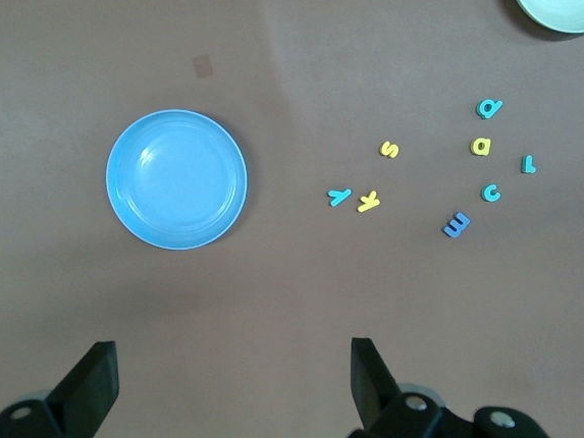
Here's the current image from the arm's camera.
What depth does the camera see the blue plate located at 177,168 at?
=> 56.9 centimeters.
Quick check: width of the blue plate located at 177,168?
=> 19.5 centimeters.
